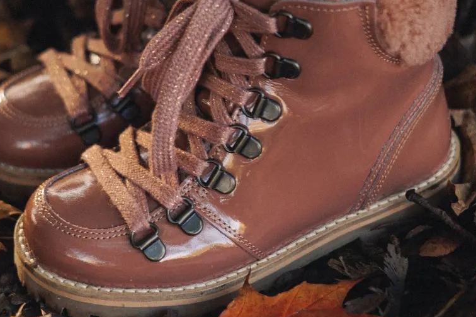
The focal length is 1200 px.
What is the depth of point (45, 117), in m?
0.55
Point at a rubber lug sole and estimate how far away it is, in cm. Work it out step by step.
Position in the image: (228, 283)
Opposite edges: (51, 305), (457, 175)
Span in the image = sqrt((457 - 51)^2 + (305 - 175)^2) = 426 px
Actual span: about 17.1 cm
Distance = focal length * actual span / span in the image = 1200 * 17.1 / 426 = 48.2 cm
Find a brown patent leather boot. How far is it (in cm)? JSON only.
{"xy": [242, 153], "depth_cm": 46.9}
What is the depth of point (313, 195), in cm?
48.4
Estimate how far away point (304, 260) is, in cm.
49.6
